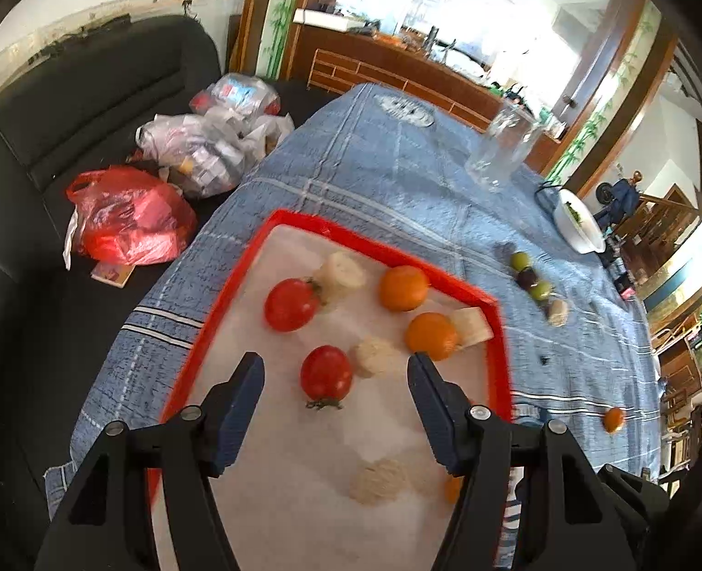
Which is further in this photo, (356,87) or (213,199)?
(213,199)

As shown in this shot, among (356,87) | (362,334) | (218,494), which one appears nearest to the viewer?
(218,494)

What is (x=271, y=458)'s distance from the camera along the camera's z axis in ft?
0.411

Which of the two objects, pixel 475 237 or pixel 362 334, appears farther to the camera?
pixel 475 237

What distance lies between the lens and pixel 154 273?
479 millimetres

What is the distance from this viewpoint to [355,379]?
6.67 inches

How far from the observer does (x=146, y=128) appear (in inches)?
19.91

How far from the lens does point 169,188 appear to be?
0.477 meters

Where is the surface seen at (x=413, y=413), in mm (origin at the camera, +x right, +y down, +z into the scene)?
(42, 84, 170)

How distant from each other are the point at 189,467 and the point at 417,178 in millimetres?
366

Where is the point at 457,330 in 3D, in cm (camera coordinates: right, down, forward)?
(7.7, 3.2, 19.1)

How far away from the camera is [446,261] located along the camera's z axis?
269 millimetres

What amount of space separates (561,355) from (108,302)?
756mm

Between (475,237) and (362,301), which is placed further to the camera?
(475,237)

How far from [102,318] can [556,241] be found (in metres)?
0.879

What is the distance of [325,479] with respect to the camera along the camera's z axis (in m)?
0.129

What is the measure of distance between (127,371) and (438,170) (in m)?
0.427

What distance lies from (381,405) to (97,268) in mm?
633

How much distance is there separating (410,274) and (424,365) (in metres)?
0.104

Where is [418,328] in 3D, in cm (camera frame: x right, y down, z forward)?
(4.5, 2.9, 18.3)

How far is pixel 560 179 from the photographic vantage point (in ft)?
3.559

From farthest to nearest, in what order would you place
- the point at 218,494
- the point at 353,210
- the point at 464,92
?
1. the point at 464,92
2. the point at 353,210
3. the point at 218,494

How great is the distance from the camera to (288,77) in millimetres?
979
